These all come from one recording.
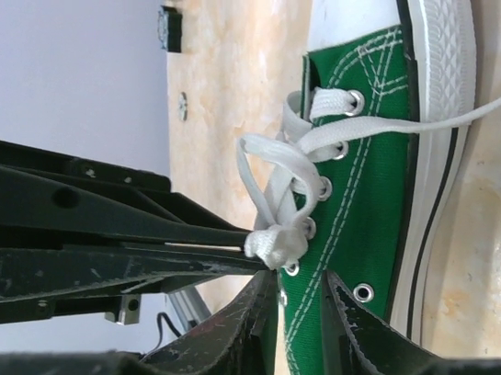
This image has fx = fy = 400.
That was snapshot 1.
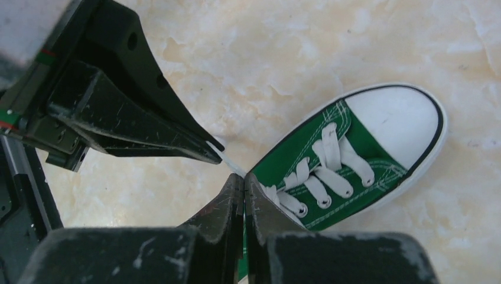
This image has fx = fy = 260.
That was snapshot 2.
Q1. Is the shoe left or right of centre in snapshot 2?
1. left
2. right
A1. 2

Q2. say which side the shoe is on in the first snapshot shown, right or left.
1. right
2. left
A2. 1

